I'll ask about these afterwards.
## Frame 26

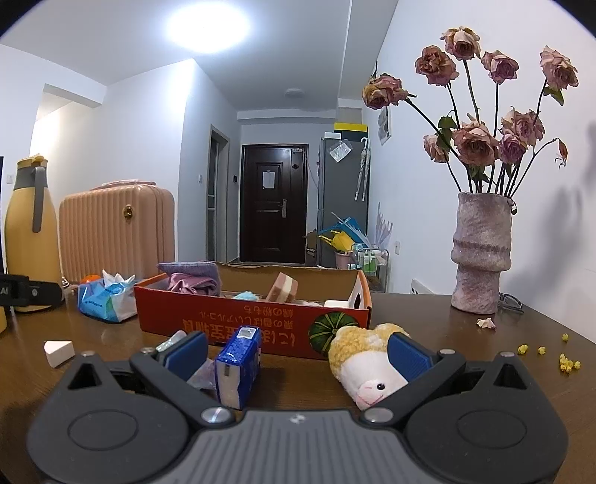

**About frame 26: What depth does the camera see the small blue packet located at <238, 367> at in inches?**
8.4 in

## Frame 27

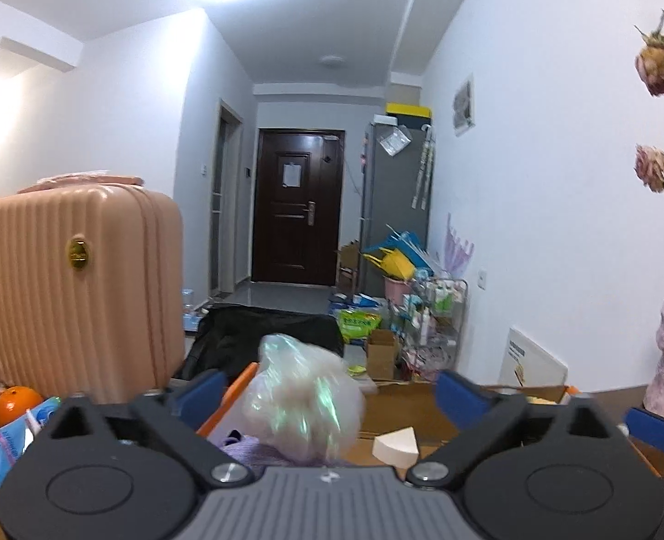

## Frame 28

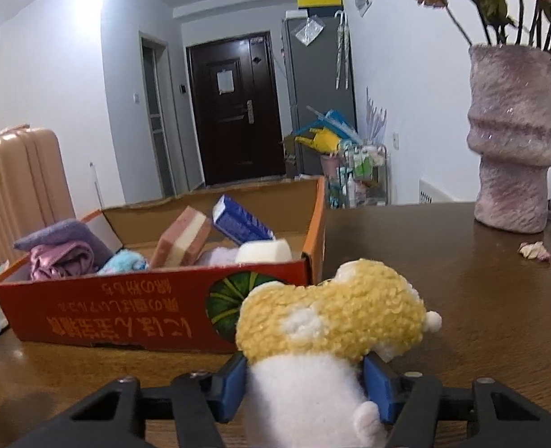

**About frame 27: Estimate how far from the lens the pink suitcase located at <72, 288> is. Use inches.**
9.3 in

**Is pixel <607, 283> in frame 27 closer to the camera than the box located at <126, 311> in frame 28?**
No

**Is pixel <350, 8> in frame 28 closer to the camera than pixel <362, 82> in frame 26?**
Yes

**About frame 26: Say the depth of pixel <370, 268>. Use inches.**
76.6 in

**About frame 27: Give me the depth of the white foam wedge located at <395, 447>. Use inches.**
10.5 in

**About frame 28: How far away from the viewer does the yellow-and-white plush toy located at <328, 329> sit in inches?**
5.0 in

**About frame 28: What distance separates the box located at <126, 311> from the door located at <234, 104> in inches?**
178.5 in

